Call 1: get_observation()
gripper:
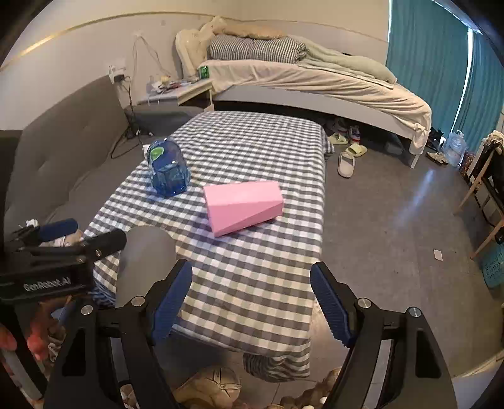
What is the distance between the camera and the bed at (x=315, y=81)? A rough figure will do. 1135mm
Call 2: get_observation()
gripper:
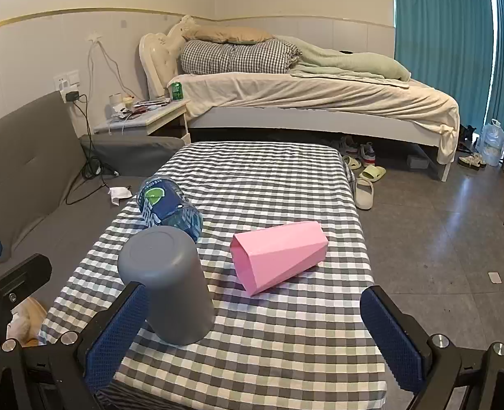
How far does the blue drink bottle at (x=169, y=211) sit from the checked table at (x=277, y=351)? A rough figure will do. 201mm
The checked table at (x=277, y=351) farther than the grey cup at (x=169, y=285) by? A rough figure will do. 36mm
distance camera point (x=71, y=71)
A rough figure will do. 909mm
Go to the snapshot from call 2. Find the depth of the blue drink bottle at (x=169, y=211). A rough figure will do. 299mm
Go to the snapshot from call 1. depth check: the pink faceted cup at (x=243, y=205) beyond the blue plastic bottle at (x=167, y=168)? no
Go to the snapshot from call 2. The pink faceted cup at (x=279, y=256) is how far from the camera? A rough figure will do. 245mm
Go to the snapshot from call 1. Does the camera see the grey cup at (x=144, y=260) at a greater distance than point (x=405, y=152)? no
